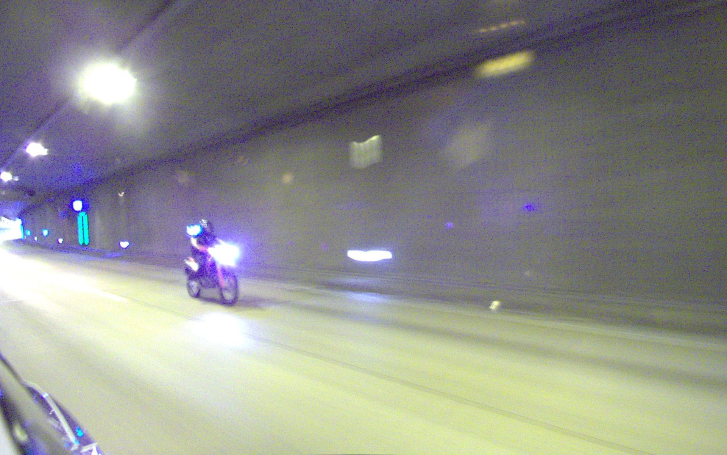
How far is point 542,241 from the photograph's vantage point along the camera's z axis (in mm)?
7518

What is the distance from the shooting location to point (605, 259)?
268 inches

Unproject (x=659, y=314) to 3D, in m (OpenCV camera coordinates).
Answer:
(4.78, 1.36, 5.98)

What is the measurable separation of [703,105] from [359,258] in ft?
25.1

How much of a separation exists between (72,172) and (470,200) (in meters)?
24.5

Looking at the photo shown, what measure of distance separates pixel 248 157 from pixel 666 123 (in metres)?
12.1

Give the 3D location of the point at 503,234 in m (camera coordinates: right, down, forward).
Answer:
(3.07, 0.18, 7.96)

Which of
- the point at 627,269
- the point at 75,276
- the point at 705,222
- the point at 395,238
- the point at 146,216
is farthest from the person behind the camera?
the point at 146,216

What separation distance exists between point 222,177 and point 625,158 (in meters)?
13.4

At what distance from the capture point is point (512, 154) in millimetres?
7823

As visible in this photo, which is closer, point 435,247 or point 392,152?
point 435,247

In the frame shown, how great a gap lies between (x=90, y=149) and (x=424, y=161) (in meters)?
15.5

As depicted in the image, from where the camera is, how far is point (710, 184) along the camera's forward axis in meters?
5.90

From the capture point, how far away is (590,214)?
6.91 meters

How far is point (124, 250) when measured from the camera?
23505 millimetres

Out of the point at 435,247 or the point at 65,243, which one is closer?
the point at 435,247

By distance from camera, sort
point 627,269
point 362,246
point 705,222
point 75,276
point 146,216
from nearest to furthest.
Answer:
point 705,222, point 627,269, point 362,246, point 75,276, point 146,216

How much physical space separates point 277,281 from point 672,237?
30.5 feet

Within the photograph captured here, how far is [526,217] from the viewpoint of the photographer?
25.2 feet

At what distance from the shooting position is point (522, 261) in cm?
775

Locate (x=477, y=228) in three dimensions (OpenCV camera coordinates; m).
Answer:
(2.66, 0.04, 8.41)

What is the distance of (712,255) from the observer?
5.93 metres

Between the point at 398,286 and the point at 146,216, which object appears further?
the point at 146,216
